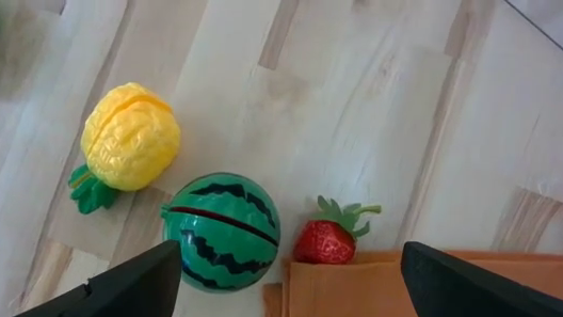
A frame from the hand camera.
Q: How far is the toy watermelon at (x=224, y=232) from the strawberry at (x=328, y=240)?
A: 60 mm
Q: Grasp planning: width of the yellow fruit?
A: 48 mm
Q: What's the range from the camera to the strawberry?
A: 187 mm
Q: At what distance from the camera does the yellow fruit appear?
A: 175 mm
